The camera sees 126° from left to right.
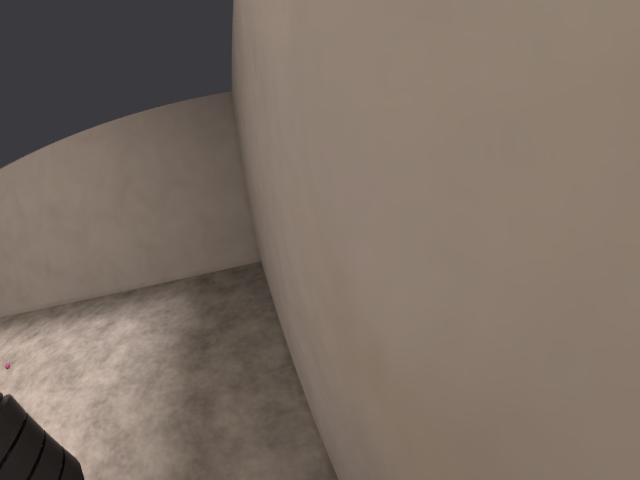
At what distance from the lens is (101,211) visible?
294.9 centimetres

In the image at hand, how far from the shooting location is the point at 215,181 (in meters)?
3.317

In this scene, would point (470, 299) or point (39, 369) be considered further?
point (39, 369)

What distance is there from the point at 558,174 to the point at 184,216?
3702mm

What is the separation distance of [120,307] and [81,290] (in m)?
0.990

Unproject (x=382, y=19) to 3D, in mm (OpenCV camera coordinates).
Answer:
(34, -120, 124)

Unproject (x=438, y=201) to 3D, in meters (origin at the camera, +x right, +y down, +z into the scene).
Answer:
(0.056, -0.018, 0.128)

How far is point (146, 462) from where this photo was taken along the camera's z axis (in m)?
1.078

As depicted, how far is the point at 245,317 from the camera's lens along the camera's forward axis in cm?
251.6

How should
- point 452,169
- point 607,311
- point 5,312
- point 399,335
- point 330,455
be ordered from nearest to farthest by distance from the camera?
point 607,311, point 452,169, point 399,335, point 330,455, point 5,312

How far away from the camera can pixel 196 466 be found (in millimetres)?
1104

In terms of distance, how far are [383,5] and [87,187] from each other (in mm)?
4045

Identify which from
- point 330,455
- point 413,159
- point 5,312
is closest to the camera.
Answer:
point 413,159

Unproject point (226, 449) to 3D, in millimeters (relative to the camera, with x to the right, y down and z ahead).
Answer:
(-505, 1131, 1226)

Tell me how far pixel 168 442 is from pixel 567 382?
1.893 meters

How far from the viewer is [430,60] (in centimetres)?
10.4

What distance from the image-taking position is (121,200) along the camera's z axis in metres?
3.006

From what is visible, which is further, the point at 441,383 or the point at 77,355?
the point at 77,355

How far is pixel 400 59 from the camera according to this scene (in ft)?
0.404

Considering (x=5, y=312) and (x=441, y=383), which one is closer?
(x=441, y=383)

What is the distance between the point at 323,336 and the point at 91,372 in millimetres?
2538

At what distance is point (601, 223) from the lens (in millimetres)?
53

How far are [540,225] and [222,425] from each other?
5.978ft
